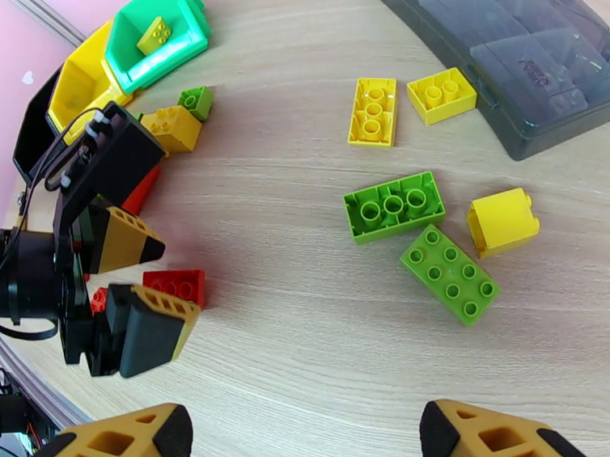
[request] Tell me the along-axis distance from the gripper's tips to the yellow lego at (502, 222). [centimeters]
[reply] around 11.1 cm
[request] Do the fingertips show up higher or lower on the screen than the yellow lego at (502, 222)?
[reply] lower
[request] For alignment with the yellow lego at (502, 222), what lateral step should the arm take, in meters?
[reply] 0.121 m to the right
